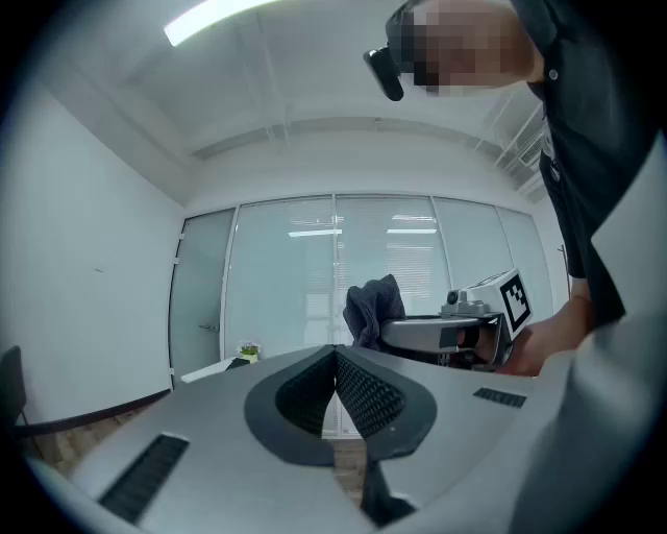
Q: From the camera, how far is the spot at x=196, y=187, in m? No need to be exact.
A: The camera is 1.8 meters from the spot at x=196, y=187.
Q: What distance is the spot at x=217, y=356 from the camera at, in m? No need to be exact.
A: Close to 1.3 meters.
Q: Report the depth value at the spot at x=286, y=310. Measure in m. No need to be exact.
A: About 1.3 meters from the camera.
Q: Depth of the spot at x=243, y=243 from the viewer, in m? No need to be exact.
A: About 1.5 meters.
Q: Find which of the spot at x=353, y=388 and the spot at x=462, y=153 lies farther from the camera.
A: The spot at x=462, y=153, I'd say.
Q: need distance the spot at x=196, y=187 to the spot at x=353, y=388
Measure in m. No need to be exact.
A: Estimated: 3.0 meters.
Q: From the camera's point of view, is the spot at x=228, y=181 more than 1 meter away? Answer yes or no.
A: Yes.
